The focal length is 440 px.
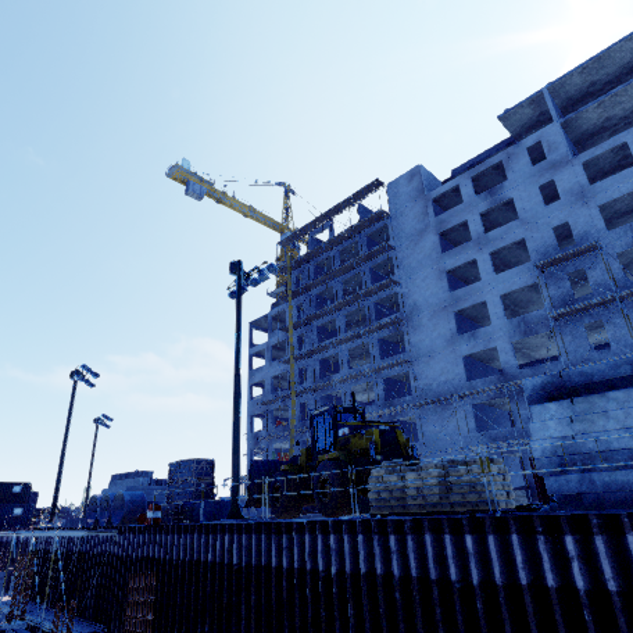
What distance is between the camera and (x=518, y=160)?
126 ft

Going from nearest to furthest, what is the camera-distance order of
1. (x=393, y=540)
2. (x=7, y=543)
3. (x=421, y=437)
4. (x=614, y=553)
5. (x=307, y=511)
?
(x=614, y=553), (x=393, y=540), (x=307, y=511), (x=421, y=437), (x=7, y=543)

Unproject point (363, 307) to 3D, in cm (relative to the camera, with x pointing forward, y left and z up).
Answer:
(4644, -475, 91)

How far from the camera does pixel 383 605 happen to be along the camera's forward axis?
10.7 m

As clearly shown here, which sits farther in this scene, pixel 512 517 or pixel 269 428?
pixel 269 428

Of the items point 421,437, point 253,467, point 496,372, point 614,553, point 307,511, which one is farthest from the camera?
point 496,372

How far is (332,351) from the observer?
47.5 meters

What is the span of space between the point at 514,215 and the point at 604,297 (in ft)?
46.0

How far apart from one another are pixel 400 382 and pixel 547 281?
16747 millimetres

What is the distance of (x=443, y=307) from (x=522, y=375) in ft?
29.3

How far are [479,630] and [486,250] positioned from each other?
3305cm

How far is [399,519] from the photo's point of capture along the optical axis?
11.2 meters

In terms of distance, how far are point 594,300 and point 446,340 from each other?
11.5 meters

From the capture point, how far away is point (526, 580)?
8.87m

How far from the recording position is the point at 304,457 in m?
18.9

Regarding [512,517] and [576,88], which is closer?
[512,517]

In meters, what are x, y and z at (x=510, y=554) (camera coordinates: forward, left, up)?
(9.32, -3.96, -4.90)

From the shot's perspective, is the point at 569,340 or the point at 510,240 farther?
the point at 510,240

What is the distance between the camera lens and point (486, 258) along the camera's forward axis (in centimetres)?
3787

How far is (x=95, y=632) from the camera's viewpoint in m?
20.2

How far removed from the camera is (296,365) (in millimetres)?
50876

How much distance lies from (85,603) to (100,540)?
297 centimetres

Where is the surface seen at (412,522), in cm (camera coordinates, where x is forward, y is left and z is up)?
(1086, -232, -500)
